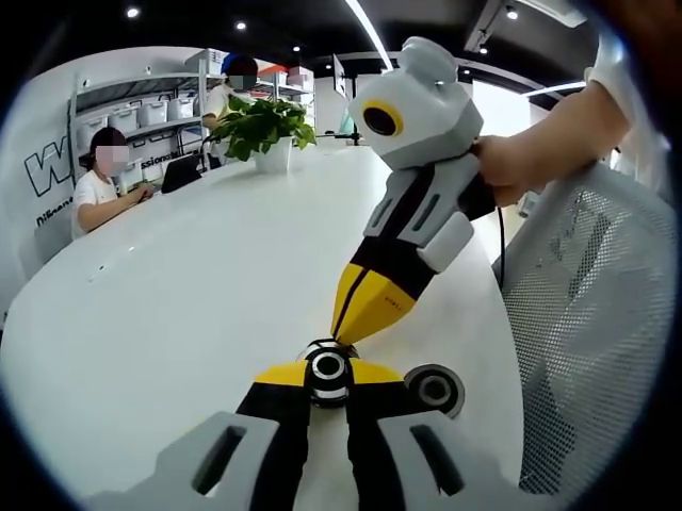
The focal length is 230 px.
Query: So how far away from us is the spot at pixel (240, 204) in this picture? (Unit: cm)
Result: 44.6 centimetres
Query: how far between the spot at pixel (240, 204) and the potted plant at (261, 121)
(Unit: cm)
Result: 37.7 centimetres
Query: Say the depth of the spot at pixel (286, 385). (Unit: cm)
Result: 8.5 centimetres
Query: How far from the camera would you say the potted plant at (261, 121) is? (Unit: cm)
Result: 61.2 centimetres
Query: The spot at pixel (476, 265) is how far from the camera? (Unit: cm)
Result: 24.0 centimetres
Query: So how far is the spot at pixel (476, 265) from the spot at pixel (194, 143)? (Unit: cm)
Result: 323.8 centimetres
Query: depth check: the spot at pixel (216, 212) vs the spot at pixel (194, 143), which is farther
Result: the spot at pixel (194, 143)
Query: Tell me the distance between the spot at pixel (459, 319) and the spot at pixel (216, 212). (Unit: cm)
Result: 45.8 centimetres
